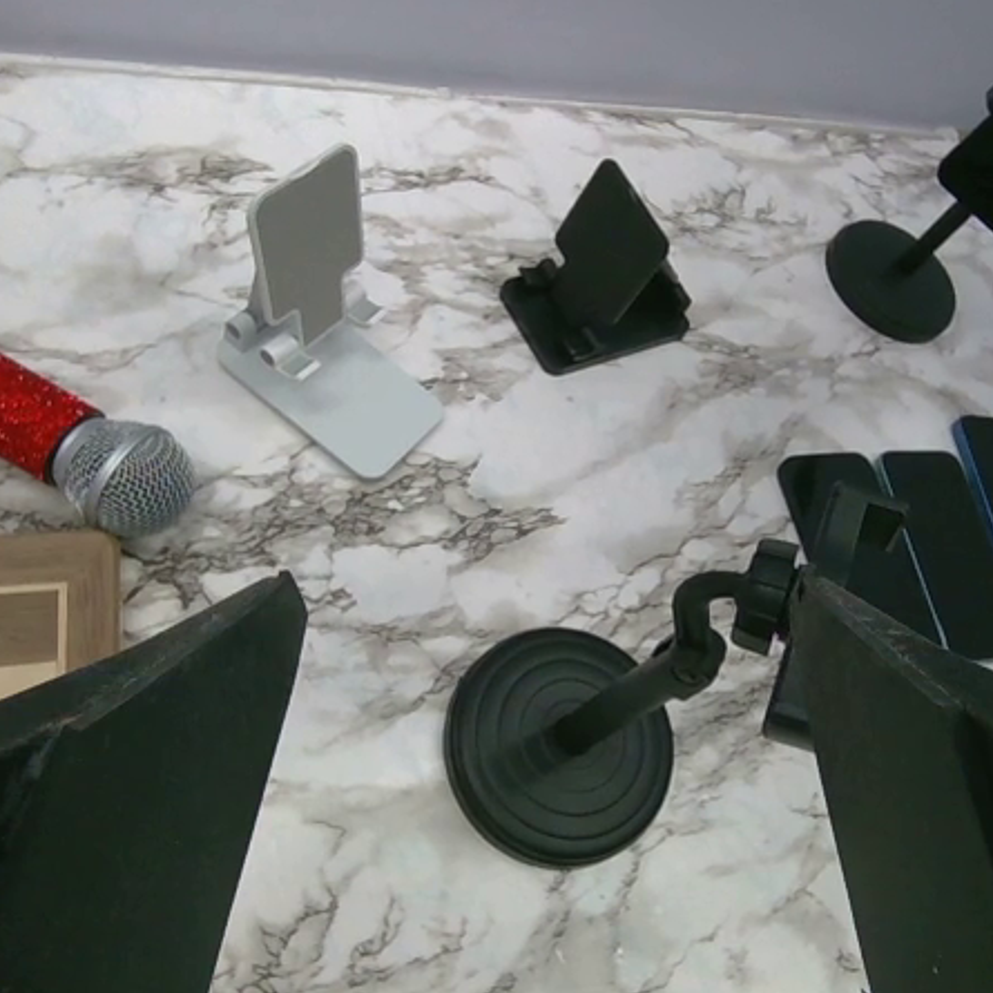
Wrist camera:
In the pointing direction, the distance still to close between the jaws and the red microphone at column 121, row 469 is 15.7 centimetres.
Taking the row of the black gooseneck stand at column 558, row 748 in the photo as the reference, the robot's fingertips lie above it.
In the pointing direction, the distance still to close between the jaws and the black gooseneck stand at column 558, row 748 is 8.8 centimetres.
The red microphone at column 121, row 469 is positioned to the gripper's left.
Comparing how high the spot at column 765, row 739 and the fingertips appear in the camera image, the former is lower.
